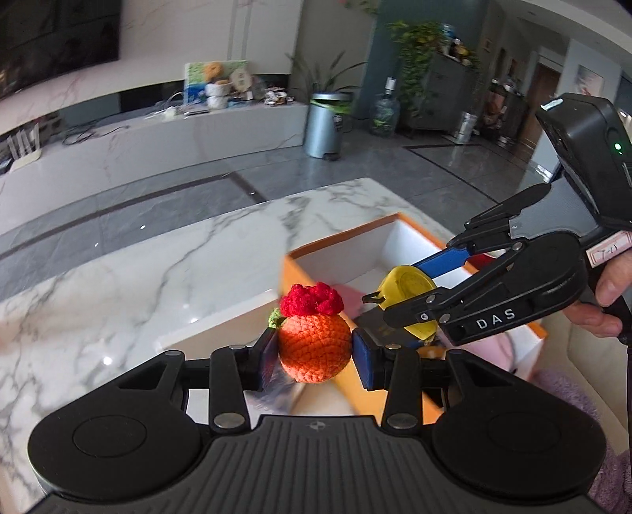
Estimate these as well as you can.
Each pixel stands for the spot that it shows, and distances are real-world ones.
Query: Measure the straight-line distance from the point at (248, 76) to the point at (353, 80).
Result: Approximately 3.2 feet.
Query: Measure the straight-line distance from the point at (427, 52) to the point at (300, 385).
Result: Approximately 9.2 feet.
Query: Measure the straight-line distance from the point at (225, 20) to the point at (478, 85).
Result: Approximately 10.6 feet.
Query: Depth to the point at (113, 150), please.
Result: Approximately 3.8 feet.
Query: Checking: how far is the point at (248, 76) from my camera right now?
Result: Approximately 5.0 feet.
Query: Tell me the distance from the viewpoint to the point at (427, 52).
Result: Approximately 6.5 feet.
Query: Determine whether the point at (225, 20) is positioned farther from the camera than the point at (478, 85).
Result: Nope.
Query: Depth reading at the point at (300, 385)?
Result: Approximately 1.0 feet.
